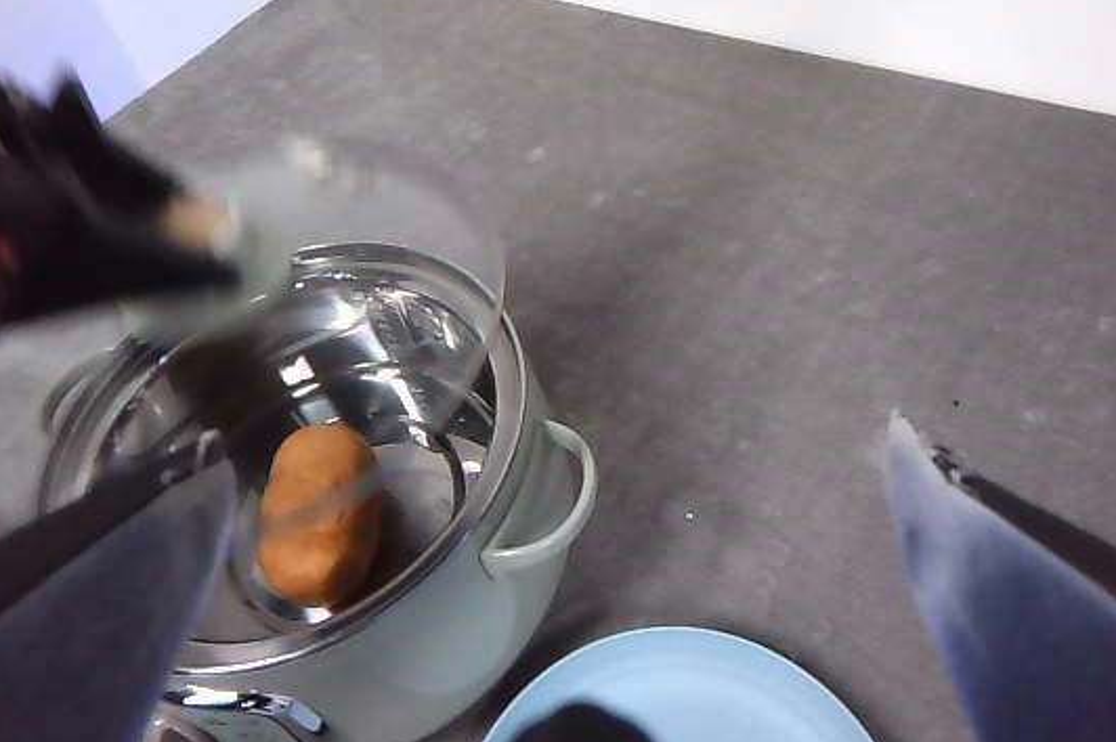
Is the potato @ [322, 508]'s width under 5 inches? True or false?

True.

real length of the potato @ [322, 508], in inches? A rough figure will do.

3 inches.

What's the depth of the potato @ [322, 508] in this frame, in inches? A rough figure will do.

18 inches.

